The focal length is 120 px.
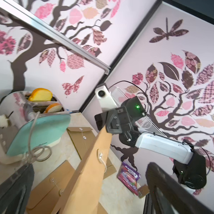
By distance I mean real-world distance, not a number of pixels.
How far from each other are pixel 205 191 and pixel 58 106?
92.9 centimetres

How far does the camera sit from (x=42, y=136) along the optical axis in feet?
1.389

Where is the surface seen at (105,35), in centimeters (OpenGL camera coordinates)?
(-1.2, 38.2, -67.4)

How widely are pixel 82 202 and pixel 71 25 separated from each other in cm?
55.2

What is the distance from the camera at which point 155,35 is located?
2.819ft

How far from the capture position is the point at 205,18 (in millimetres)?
801

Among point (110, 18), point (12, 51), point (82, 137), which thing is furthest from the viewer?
point (82, 137)

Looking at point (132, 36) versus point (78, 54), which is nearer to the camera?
point (78, 54)

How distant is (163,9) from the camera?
2.751 feet

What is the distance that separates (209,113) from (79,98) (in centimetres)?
80.7

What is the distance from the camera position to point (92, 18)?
529mm

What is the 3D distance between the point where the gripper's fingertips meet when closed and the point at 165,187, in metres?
0.052

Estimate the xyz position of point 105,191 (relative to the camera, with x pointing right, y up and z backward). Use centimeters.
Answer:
(-1.4, -38.2, -60.0)

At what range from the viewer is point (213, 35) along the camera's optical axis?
752mm

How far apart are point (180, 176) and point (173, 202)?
18.89 inches

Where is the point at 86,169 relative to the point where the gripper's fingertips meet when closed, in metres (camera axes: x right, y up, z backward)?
(-0.015, -0.037, -0.079)

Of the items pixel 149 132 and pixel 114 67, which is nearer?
pixel 149 132

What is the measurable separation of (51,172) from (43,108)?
0.250 m

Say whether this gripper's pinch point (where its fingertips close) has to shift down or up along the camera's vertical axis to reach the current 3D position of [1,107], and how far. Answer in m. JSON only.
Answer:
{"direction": "up", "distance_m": 0.045}

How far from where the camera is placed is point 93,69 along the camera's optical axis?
827 millimetres

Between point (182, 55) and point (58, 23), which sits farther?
point (182, 55)

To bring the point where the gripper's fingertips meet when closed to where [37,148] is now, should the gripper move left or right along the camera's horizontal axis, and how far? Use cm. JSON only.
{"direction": "left", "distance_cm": 21.5}

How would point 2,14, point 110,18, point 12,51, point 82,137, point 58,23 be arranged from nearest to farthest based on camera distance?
point 2,14
point 12,51
point 58,23
point 110,18
point 82,137

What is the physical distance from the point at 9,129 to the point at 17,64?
9.12 inches

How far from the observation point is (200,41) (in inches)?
30.45

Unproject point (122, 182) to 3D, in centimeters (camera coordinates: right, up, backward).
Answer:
(8.1, -40.9, -73.5)

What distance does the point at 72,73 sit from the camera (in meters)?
0.682
